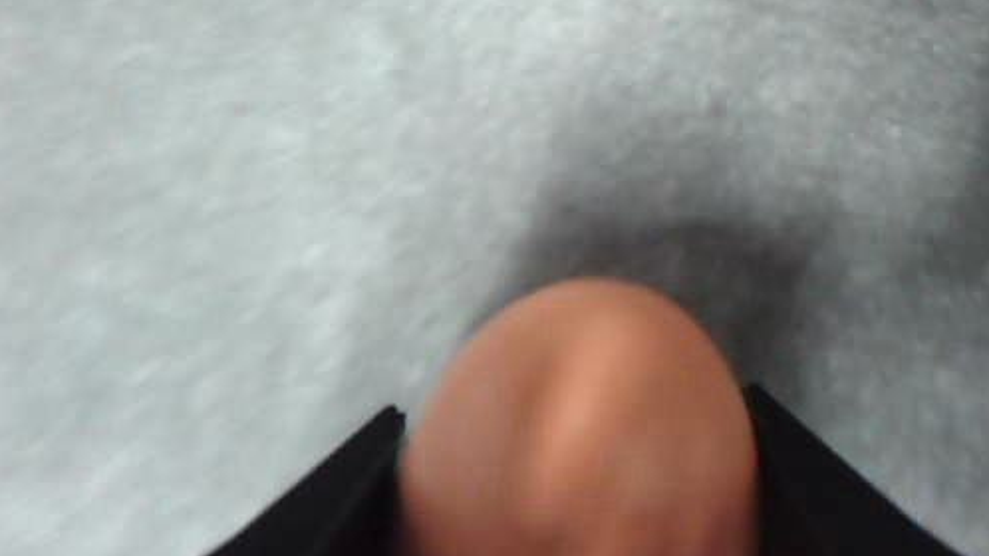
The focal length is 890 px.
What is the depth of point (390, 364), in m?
0.139
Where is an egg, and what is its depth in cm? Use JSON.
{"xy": [576, 469], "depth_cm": 8.6}
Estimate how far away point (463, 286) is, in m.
0.137
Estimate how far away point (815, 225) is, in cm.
12.8
